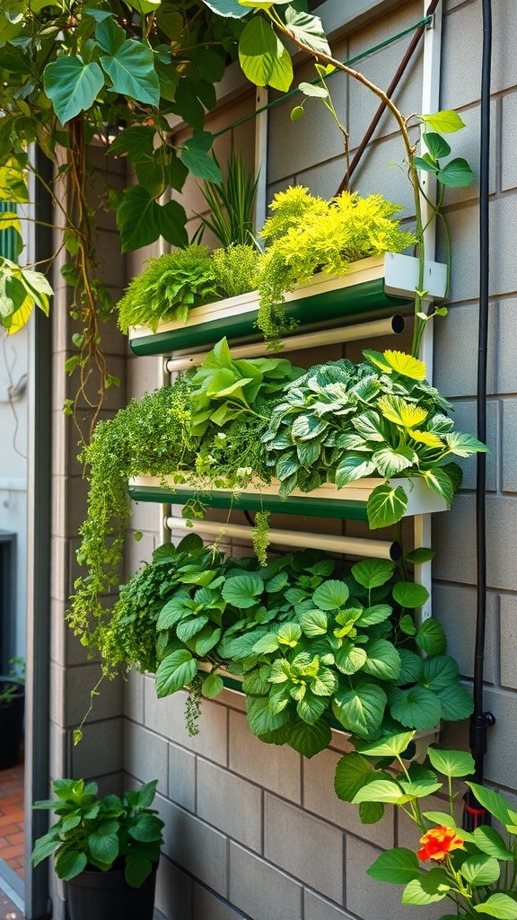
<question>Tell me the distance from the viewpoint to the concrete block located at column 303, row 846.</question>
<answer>It's roughly 319.1 centimetres from the lens.</answer>
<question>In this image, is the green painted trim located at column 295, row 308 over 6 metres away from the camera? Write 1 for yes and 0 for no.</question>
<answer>0</answer>
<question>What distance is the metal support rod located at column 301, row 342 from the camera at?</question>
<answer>It's roughly 302.8 centimetres from the lens.</answer>
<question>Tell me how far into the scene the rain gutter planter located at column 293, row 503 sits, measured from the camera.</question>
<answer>I'd estimate 276.5 centimetres.</answer>
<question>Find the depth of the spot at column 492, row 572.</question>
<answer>I'd say 268.6 centimetres.</answer>
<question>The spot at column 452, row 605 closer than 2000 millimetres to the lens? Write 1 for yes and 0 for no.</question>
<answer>0</answer>
